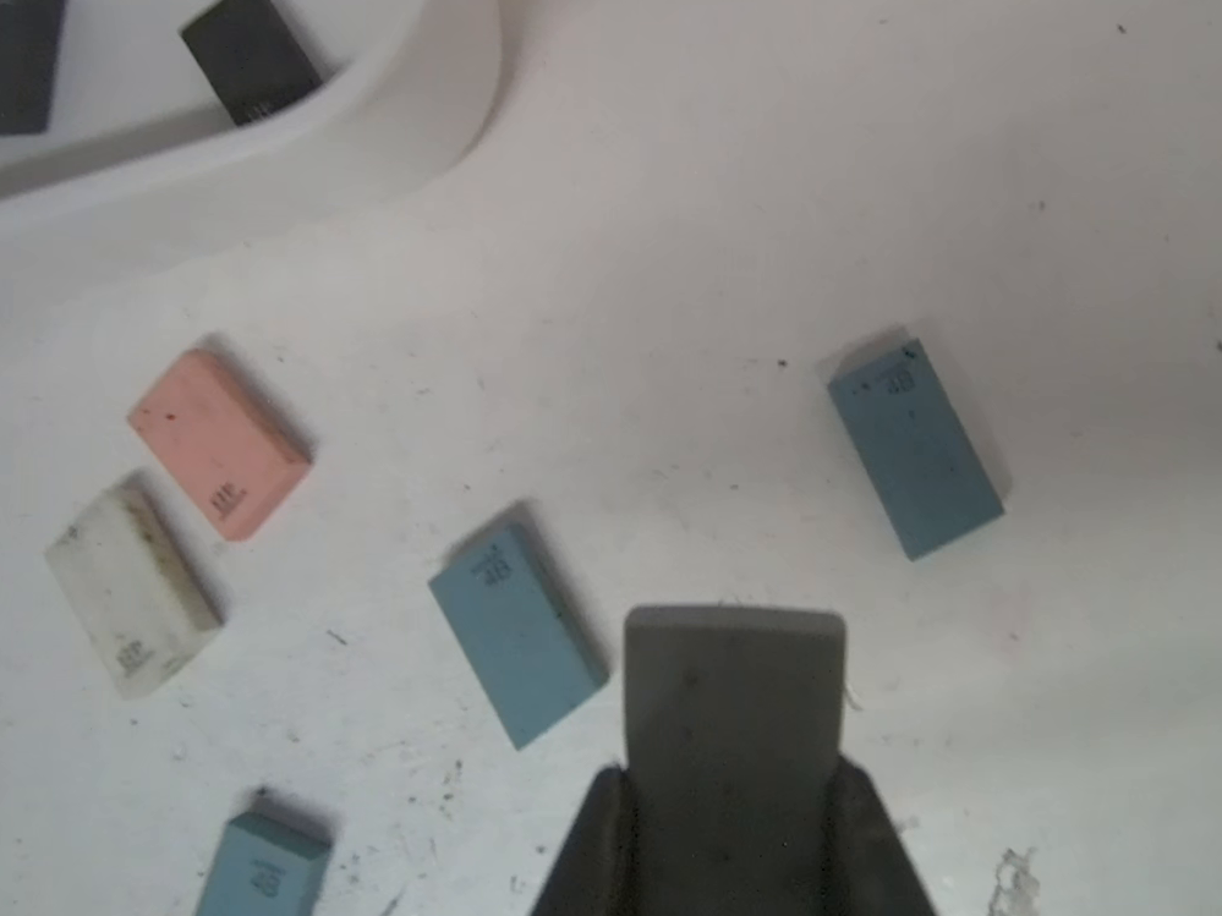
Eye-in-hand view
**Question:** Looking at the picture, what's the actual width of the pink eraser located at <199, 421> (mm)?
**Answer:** 28

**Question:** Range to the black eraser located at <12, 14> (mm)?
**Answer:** 241

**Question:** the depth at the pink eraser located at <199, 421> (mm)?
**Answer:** 217

